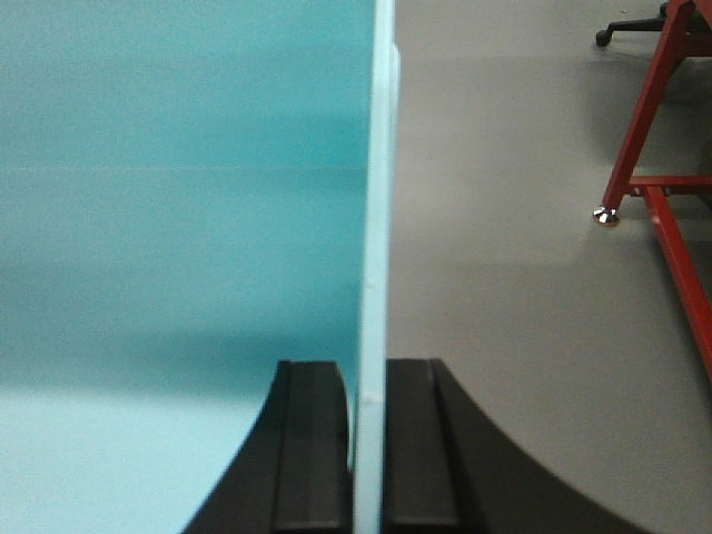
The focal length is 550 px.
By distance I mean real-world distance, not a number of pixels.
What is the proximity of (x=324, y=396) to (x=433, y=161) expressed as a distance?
1740 mm

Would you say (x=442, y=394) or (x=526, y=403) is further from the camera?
(x=526, y=403)

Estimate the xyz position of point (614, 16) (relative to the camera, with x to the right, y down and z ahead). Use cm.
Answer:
(109.7, -98.1, 234.0)

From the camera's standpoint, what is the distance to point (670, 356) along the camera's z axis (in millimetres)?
1340

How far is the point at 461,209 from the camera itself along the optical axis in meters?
1.654

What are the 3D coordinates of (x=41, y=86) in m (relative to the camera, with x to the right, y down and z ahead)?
(-0.140, -0.073, 0.250)

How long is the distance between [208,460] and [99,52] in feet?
0.585

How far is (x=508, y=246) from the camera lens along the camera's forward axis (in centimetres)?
156.2

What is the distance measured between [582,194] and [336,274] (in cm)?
161.7

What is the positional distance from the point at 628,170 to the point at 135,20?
1.488 meters

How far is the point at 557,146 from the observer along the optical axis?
1828mm

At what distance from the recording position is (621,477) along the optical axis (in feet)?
3.827

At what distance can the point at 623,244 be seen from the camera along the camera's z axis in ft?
5.124

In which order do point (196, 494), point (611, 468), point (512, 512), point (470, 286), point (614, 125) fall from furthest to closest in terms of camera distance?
1. point (614, 125)
2. point (470, 286)
3. point (611, 468)
4. point (196, 494)
5. point (512, 512)

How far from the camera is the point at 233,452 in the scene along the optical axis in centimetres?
22.1

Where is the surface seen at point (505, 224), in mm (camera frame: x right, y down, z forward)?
(443, -71, 1617)

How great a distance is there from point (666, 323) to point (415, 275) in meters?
0.640

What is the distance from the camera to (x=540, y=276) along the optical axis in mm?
1494

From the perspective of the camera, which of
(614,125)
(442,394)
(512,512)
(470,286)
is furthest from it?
(614,125)

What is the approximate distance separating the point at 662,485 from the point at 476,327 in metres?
0.506

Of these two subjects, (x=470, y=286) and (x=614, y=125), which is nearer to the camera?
(x=470, y=286)

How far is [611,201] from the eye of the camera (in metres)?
1.567

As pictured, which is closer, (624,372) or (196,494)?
(196,494)
